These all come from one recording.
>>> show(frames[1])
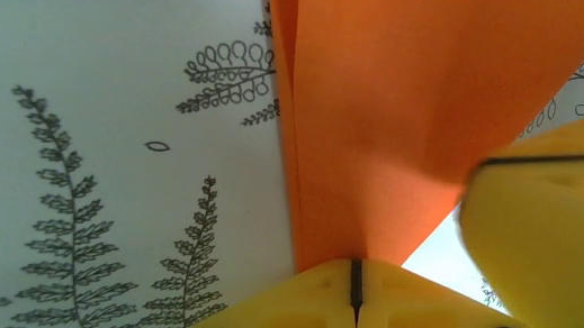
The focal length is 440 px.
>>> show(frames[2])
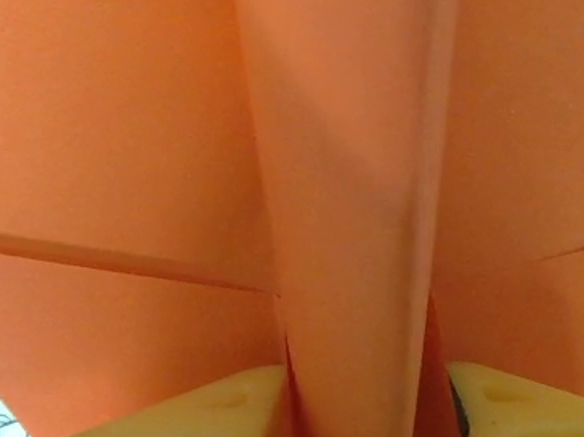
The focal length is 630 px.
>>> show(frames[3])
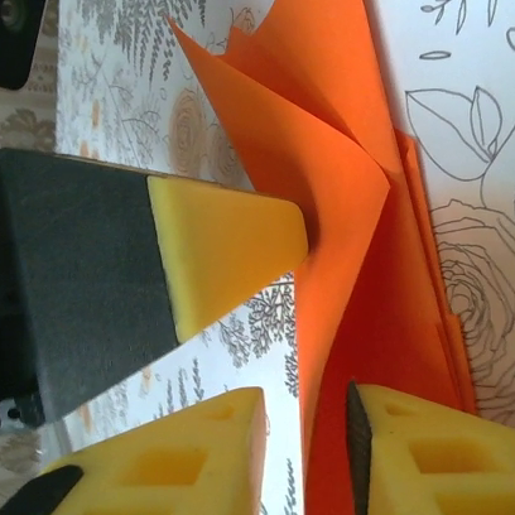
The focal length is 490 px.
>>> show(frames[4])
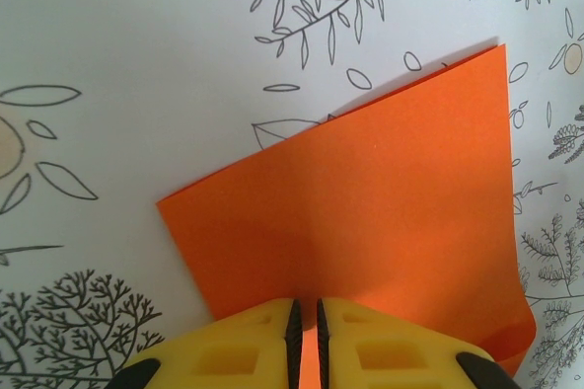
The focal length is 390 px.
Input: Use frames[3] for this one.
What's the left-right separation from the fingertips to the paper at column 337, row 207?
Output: right by 0.7 cm
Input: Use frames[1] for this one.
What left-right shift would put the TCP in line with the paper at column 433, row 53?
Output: right by 1.4 cm
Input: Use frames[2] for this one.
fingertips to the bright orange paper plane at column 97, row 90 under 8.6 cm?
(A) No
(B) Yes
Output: B
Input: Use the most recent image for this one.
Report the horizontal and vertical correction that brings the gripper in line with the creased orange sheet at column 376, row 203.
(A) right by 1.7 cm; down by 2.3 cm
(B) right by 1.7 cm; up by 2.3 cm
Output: B
